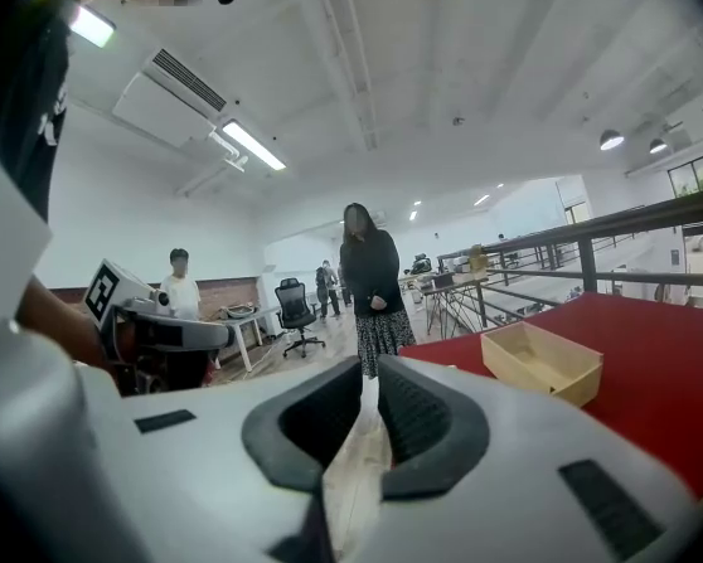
(1) The surface at <338, 348> is how far from the camera? Report lengths in meters. Roughly is fine. Number only.
Solution: 2.9
(2) Along the viewing direction, how far away is the surface at <389, 180>? Report lengths in meters. Roughly is fine. Number only.
Solution: 3.3
(3) Ranking the surface at <367, 120> and the surface at <280, 343> by distance from the camera, which comes out farther?
Solution: surface at <280, 343>
(4) How far back from the lens is the surface at <280, 145>? Report lengths in meters. Roughly is fine. Number only.
Solution: 2.7
(5) How far away does the surface at <436, 326> sit from the point where this was shot? Report lengths in meters. Roughly is fine. Number only.
Solution: 2.7
(6) Looking at this photo, what's the depth of the surface at <218, 316>? Report lengths in meters. Roughly is fine. Number only.
Solution: 2.8
